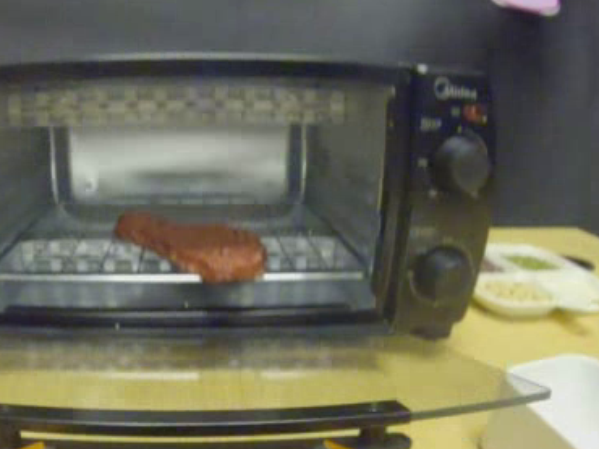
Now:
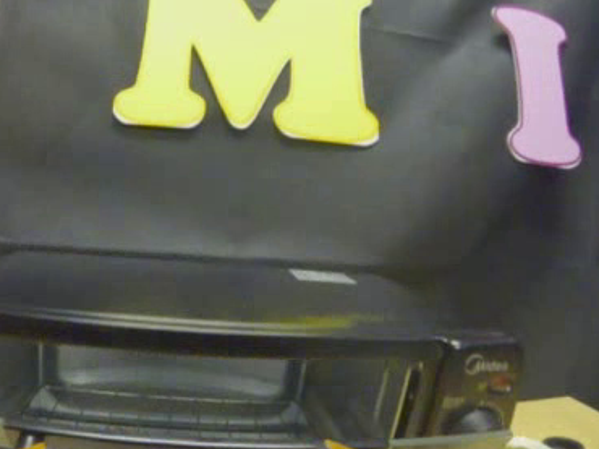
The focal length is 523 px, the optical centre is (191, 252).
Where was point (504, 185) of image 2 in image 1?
[486, 25]
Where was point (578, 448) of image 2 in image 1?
[589, 265]
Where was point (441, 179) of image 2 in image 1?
[422, 21]
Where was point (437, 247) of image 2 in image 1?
hidden
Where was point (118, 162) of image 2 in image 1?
[115, 18]
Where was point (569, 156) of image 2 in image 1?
[546, 3]
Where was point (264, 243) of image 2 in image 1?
hidden
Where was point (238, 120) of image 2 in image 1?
out of view
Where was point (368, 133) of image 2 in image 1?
out of view
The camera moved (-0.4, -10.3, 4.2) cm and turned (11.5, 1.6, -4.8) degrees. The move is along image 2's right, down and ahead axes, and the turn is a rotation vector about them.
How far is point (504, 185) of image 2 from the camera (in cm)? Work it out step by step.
In image 1: (486, 25)
Lens distortion: too large to triangulate
Depth ≈ 65.5 cm
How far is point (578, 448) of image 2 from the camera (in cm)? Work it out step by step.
In image 1: (589, 265)
Lens distortion: too large to triangulate
Depth ≈ 40.5 cm
